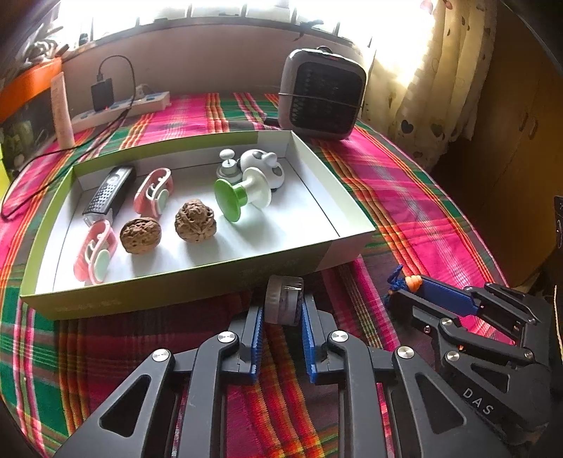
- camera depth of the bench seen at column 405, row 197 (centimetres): 23.5
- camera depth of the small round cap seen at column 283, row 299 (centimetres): 10.6
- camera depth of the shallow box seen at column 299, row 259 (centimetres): 12.0
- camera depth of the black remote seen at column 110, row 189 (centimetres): 13.1
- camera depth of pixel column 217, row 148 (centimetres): 19.4
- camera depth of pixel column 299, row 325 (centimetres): 12.1
